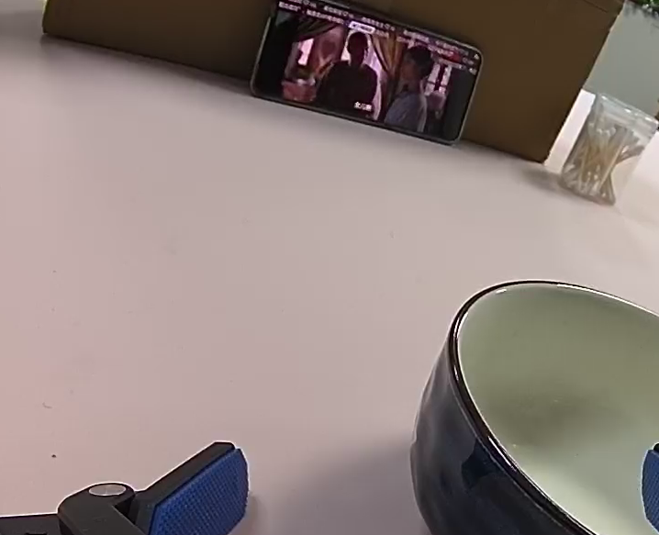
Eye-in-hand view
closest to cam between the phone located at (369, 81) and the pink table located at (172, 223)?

The pink table.

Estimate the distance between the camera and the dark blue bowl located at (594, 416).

Approximately 0.188 meters.

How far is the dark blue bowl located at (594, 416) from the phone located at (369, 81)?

Approximately 0.352 meters.

